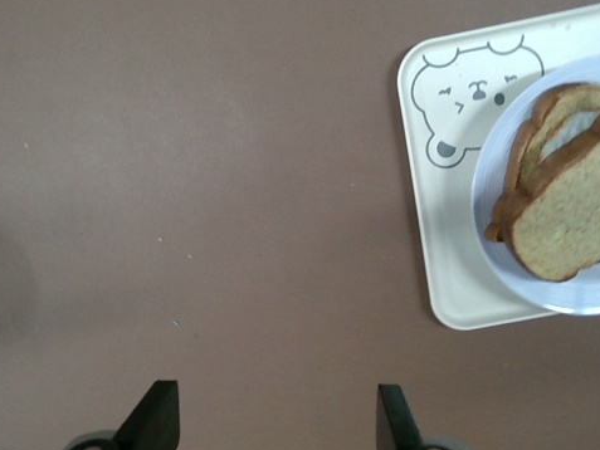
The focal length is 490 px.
**Question:** dist the point at 581,215 to the point at 517,322? Measure in centimeters.
**Answer:** About 13.9 cm.

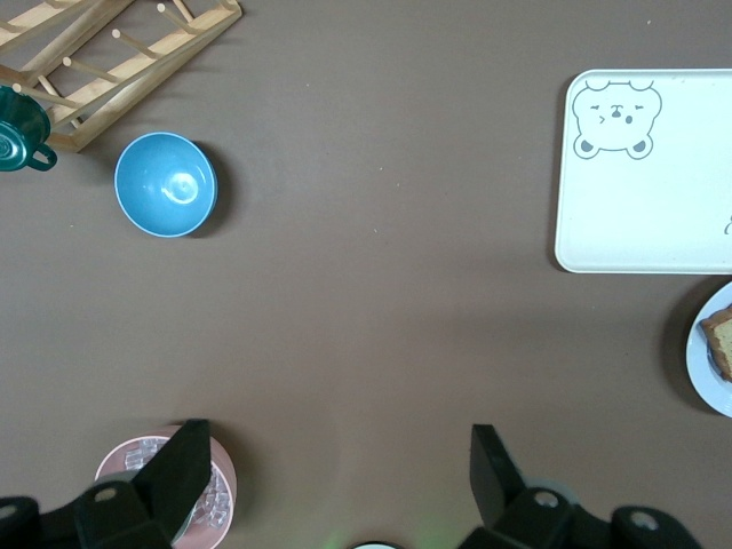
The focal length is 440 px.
**Question:** dist the point at 360,113 to the point at 47,357? Measure in centimeters.
**Answer:** About 60.1 cm.

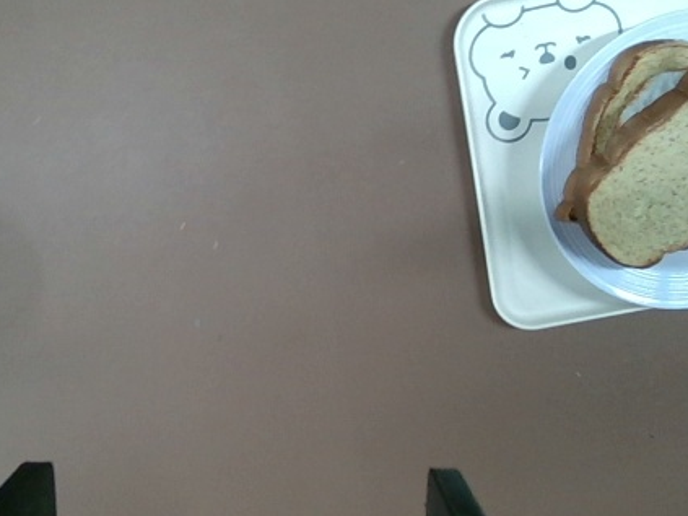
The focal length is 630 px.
**Question:** dist the point at 257,96 to the point at 195,464? Measure in centimeters.
**Answer:** About 33.0 cm.

